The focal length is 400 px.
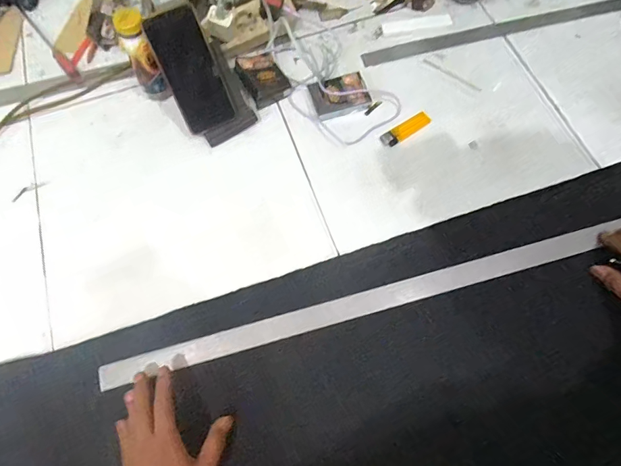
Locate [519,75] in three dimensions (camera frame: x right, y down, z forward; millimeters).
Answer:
(317, -240, 640)

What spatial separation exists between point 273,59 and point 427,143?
0.951 ft

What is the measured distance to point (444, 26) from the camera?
68.3 cm

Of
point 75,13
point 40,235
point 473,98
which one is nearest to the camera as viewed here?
point 40,235

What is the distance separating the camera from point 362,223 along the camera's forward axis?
1.897 feet

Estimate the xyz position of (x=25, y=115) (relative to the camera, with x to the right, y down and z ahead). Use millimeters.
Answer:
(-465, -192, 619)

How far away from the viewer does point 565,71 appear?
0.760 m

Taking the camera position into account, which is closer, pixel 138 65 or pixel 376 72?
pixel 138 65

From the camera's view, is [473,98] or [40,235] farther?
[473,98]

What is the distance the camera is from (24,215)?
1.834 feet

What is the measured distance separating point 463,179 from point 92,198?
0.558m

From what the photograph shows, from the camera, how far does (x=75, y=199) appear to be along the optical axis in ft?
1.915

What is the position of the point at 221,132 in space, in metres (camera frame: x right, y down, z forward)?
(-0.137, -0.155, 0.603)

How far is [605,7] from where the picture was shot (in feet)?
2.209

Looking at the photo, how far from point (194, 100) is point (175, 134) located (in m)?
0.071

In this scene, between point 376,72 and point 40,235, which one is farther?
point 376,72

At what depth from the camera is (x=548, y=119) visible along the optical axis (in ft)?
2.027

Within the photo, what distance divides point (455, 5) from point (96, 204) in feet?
2.196

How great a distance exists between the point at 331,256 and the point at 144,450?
319mm

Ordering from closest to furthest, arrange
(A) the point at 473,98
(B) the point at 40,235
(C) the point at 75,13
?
1. (B) the point at 40,235
2. (A) the point at 473,98
3. (C) the point at 75,13

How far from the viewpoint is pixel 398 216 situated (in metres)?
0.583

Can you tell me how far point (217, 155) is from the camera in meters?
0.604

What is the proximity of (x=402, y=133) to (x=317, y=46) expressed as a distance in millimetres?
213
